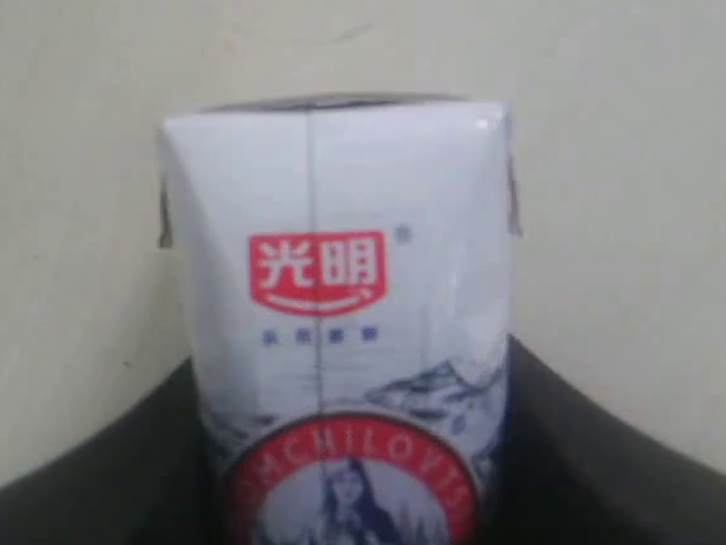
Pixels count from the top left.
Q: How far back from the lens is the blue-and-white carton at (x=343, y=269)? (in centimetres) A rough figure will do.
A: 7 cm
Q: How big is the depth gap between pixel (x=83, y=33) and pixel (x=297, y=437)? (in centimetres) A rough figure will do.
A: 4 cm
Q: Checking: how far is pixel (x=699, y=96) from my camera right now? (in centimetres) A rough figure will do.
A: 12 cm
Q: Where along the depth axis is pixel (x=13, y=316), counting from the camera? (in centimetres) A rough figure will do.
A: 13 cm
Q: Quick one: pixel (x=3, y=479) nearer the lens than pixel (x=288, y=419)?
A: no
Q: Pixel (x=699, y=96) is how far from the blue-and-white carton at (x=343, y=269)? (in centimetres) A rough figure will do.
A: 9 cm
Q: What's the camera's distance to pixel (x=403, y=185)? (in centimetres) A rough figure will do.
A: 7 cm
